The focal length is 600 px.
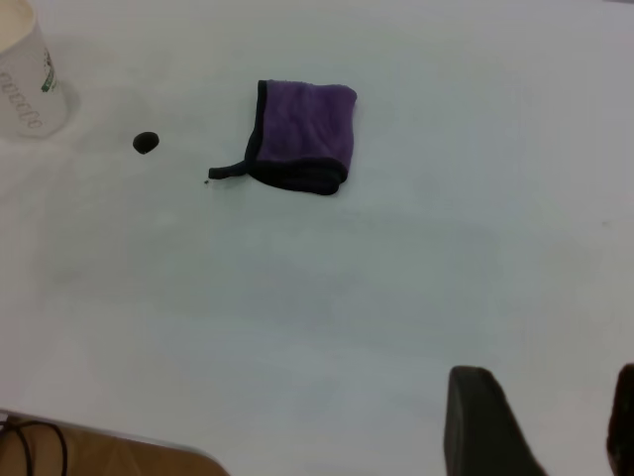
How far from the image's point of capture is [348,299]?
512 millimetres

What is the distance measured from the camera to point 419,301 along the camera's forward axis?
1.669 ft

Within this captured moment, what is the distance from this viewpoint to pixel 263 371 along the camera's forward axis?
1.586ft

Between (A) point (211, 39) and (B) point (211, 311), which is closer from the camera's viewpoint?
(B) point (211, 311)

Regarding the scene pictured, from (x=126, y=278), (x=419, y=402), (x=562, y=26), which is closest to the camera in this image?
(x=419, y=402)

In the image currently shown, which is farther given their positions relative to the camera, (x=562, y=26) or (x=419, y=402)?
(x=562, y=26)

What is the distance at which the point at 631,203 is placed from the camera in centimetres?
54.9

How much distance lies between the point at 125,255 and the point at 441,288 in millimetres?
281

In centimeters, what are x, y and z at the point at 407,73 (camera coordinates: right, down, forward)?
(10.2, -18.0, 64.2)

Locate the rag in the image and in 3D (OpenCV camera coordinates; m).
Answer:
[302,134], at (-0.009, -0.105, 0.581)

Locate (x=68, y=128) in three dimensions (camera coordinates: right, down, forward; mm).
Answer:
(-248, -117, 622)

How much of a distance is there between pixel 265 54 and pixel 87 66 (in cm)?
19.6

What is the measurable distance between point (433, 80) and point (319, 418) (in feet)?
1.217

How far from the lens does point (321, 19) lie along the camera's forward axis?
0.690 m

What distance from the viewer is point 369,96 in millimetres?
628

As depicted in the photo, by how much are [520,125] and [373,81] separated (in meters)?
0.156

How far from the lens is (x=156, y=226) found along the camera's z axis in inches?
21.96

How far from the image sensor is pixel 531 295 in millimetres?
508
